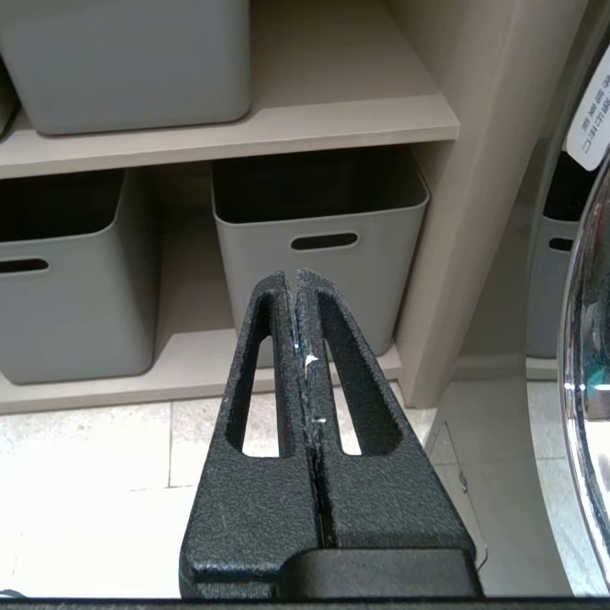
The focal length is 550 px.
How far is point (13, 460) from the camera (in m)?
0.814
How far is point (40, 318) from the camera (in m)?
0.731
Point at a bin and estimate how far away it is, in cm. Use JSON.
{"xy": [123, 64], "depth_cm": 50.8}
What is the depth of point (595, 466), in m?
0.378
